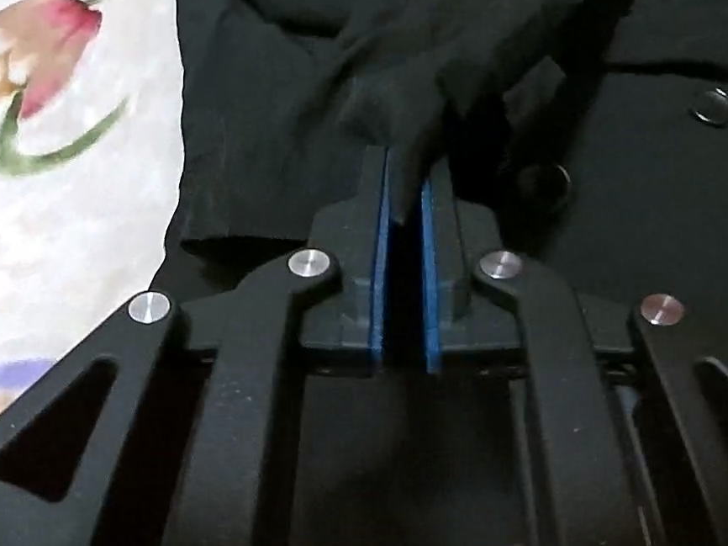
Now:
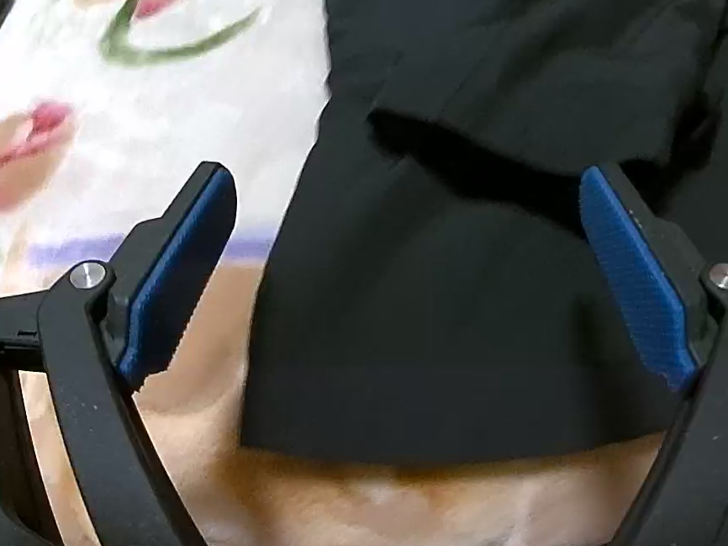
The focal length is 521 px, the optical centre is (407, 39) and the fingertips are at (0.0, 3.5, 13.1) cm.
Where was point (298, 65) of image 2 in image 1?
[157, 164]
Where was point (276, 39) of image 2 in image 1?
[139, 134]
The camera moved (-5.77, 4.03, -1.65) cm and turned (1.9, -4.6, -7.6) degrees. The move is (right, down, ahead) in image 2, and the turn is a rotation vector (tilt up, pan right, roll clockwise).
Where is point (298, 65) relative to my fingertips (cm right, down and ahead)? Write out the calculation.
Match in image 1: (157, 164)
Lens distortion: too large to triangulate
Depth by eye ≈ 25.3 cm
Right of the camera = (x − centre x) × depth ÷ focal length = (298 − 407) × 25.3 ÷ 521 = -5.3 cm
Down from the camera = (y − centre y) × depth ÷ focal length = (65 − 39) × 25.3 ÷ 521 = 1.3 cm
Offset = (right, down, depth) − fingertips = (-5.3, 1.3, 25.3) − (0.0, 3.5, 13.1) = (-5.3, -2.2, 12.2) cm
Would closing now pinch that exact spot? no
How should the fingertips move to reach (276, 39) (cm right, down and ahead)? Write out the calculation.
Match in image 1: (139, 134)
Lens distortion: too large to triangulate
Depth by eye ≈ 26.9 cm
Right of the camera = (x − centre x) × depth ÷ focal length = (276 − 407) × 26.9 ÷ 521 = -6.8 cm
Down from the camera = (y − centre y) × depth ÷ focal length = (39 − 39) × 26.9 ÷ 521 = 0.0 cm
Offset = (right, down, depth) − fingertips = (-6.8, 0.0, 26.9) − (0.0, 3.5, 13.1) = (-6.8, -3.5, 13.8) cm
Would closing now pinch that exact spot? no
